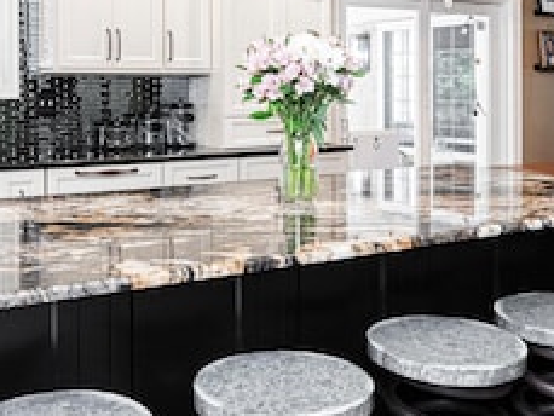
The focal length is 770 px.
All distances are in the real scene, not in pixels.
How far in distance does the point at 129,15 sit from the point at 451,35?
307 centimetres

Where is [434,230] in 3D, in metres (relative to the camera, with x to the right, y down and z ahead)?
(0.38, 0.05, 2.02)

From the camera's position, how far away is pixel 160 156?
165 inches

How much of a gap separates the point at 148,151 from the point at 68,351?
276 cm

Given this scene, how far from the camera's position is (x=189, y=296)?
1.97 meters

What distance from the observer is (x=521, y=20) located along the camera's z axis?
21.4 feet

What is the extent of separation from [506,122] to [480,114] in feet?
0.70

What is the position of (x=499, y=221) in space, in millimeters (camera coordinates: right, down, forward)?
(568, 30, 2159)

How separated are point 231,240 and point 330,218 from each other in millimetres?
429

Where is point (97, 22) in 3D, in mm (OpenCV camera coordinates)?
(-1004, -1036, 4151)

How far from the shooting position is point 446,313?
8.43ft

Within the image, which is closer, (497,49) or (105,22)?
(105,22)

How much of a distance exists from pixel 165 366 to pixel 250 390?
39 centimetres

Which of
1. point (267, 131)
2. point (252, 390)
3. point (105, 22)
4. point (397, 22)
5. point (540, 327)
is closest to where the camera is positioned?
point (252, 390)

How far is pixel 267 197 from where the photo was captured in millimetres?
2607

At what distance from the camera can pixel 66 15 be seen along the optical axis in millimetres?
4037

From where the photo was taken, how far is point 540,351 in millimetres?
2170

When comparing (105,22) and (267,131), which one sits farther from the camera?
(267,131)

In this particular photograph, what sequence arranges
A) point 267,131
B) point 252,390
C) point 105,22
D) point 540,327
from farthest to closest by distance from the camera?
point 267,131
point 105,22
point 540,327
point 252,390

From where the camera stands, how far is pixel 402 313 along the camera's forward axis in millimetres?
2455

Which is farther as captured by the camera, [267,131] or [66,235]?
[267,131]

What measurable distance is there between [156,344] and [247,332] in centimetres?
28

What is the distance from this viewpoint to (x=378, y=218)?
221 centimetres
